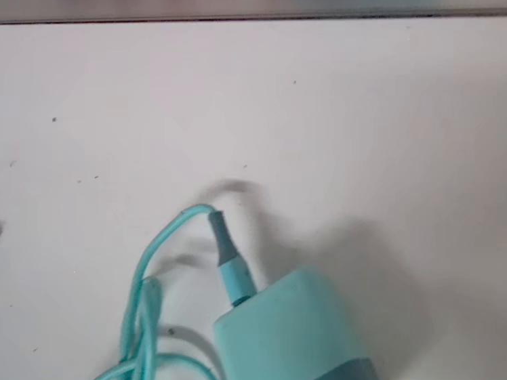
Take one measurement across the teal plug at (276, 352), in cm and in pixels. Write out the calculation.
Physical size ~ 4.3 cm
Opposite edges: (225, 372), (351, 324)
Size in pixels = sqrt((351 - 225)**2 + (372 - 324)**2) = 135 px
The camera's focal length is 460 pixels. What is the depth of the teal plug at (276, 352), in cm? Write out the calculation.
Distance from the camera = focal length * physical size / size in pixels = 460 * 4.3 / 135 = 14.7 cm
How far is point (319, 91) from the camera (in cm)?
19.3
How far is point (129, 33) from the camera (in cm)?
24.4
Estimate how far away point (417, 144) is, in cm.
17.2
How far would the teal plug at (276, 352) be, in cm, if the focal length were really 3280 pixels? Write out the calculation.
Distance from the camera = focal length * physical size / size in pixels = 3280 * 4.3 / 135 = 104.5 cm
